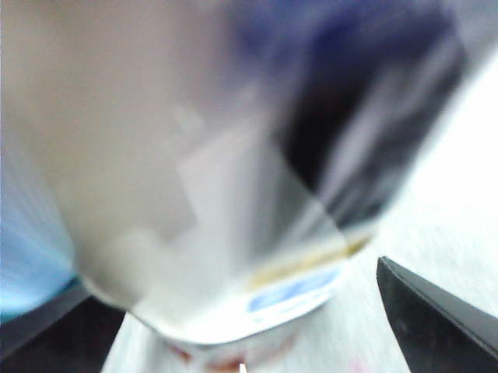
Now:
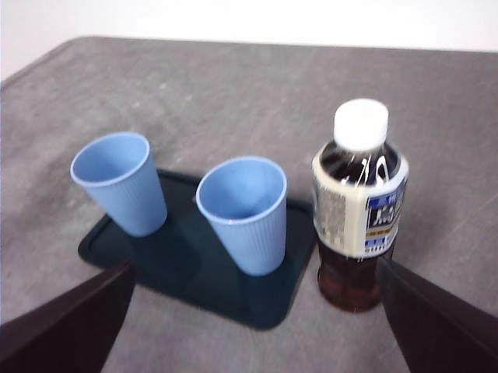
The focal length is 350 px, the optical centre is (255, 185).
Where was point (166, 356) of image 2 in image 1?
out of view
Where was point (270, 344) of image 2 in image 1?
out of view
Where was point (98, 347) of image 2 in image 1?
on the gripper
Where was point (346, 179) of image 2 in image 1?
out of view
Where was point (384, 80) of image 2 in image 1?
out of view
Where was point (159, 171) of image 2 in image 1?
out of view
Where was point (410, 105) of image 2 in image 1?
out of view
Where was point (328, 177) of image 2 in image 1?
out of view
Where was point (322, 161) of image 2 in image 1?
out of view
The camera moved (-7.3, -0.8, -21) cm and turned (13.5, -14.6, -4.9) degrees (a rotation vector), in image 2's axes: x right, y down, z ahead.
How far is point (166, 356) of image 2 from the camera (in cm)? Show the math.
Same point in image 1: out of view, so can't triangulate
Depth ≈ 32.7 cm
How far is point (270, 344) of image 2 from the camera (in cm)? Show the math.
Same point in image 1: out of view, so can't triangulate
Depth ≈ 32.1 cm
